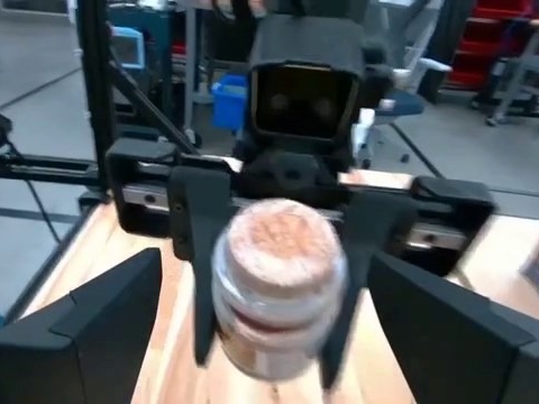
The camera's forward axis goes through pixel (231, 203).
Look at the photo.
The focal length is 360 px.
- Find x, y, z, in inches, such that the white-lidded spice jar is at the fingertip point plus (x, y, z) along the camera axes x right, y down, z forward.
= 0.1, 0.0, -0.7
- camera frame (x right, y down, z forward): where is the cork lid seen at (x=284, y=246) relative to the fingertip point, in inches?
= 0.1, -0.3, -0.4
